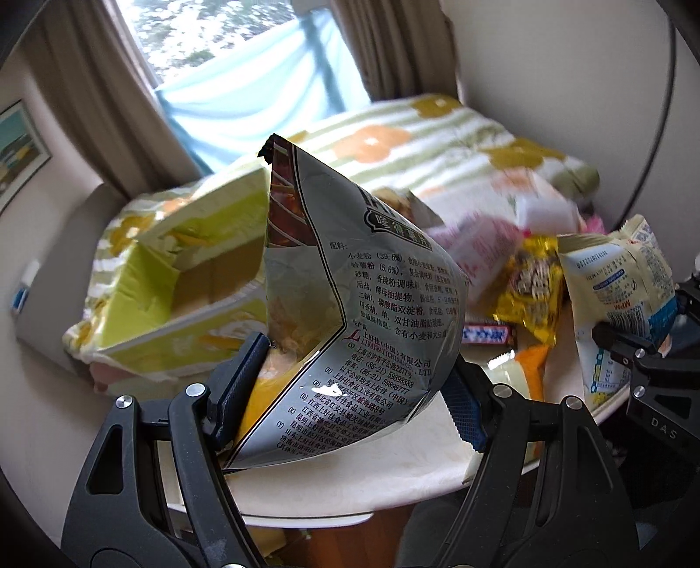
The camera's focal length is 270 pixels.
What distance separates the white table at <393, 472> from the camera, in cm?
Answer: 20.7 cm.
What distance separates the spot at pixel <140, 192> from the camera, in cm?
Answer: 129.6 cm.
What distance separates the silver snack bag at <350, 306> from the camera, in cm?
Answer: 7.7 cm.
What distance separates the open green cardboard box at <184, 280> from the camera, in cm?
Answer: 47.2 cm.
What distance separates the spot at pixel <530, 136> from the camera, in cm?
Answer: 79.7 cm.
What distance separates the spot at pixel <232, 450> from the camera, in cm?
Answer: 6.1 cm.
